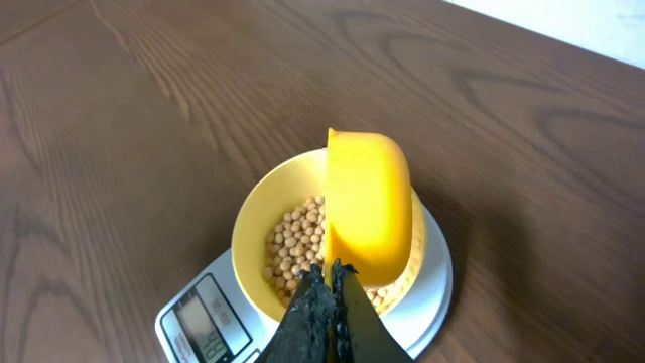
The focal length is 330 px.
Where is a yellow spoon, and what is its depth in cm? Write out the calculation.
Location: (368, 190)
Opposite edges: (368, 133), (368, 286)
Span in the image = 286 - 133 = 153 px
True span ~ 5.5 cm
Distance = focal length * true span / span in the image = 330 * 5.5 / 153 = 11.9 cm
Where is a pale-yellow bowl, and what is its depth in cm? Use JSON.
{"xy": [294, 182], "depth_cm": 23.7}
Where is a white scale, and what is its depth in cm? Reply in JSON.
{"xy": [212, 329], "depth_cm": 24.4}
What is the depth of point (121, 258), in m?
0.315
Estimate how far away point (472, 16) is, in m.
0.399
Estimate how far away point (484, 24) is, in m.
0.387
